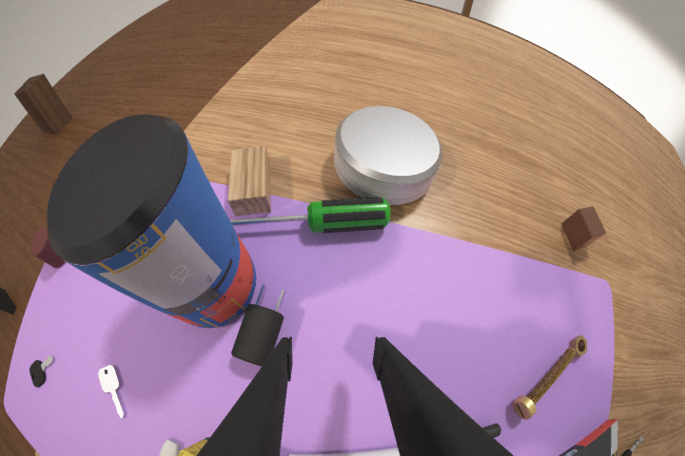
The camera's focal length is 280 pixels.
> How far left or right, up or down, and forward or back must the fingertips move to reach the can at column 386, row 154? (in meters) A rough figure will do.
Right: 0.04 meters; up: 0.10 meters; forward: 0.08 meters.
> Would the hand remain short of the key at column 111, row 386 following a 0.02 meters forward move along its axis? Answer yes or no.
No.
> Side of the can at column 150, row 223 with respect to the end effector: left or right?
Left.
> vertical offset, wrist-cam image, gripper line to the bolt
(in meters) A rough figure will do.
Down: 0.05 meters.
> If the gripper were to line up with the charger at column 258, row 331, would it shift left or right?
Left.
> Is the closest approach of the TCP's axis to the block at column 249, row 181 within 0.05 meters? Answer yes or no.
No.
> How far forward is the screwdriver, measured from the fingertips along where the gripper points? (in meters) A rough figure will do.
0.07 meters.
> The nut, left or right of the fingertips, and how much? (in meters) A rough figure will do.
Right: 0.21 meters.
